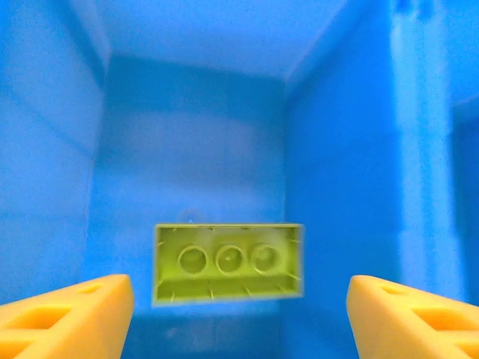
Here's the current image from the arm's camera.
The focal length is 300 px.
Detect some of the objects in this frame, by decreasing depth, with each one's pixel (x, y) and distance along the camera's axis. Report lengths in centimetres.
- green toy brick: [193, 262], 16.9 cm
- blue plastic bin: [370, 142], 11.9 cm

